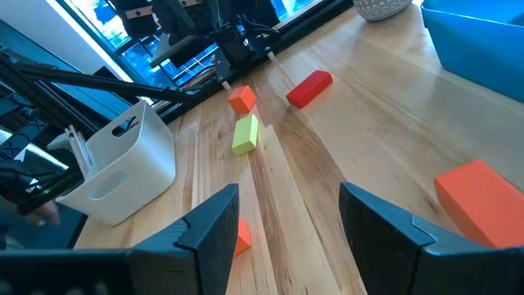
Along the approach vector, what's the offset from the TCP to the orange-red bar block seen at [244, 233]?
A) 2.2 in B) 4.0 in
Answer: B
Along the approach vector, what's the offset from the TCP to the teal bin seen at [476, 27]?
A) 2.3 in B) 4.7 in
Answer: B
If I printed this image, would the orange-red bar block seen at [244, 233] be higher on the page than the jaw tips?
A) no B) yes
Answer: A
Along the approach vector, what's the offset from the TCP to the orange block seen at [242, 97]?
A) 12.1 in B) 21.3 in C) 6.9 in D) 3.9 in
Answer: A
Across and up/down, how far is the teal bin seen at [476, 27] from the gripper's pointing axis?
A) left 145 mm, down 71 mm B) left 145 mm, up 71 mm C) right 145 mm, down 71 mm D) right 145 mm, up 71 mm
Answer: D
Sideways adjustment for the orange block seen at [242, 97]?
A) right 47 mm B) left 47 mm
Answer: B
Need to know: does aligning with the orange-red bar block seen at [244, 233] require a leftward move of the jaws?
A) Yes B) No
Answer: A
